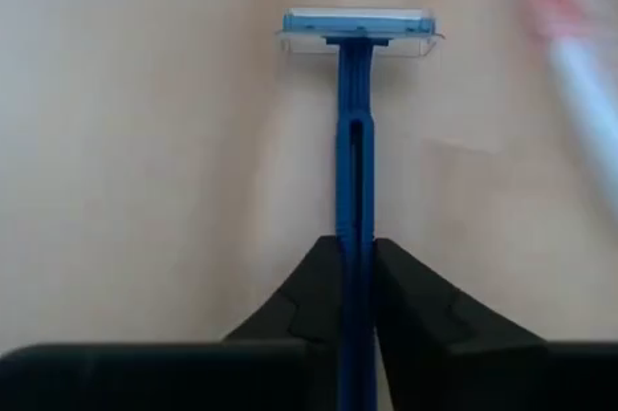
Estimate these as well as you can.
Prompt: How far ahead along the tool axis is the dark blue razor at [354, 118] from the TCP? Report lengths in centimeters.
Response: roughly 0.8 cm

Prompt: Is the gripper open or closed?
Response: Nearly closed, around the handle

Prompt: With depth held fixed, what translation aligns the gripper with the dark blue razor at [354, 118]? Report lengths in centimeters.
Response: left: 0.1 cm and up: 3.5 cm

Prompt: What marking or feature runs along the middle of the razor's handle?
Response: A long, narrow slot

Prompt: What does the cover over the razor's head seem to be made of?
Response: It seems to be made of clear plastic.

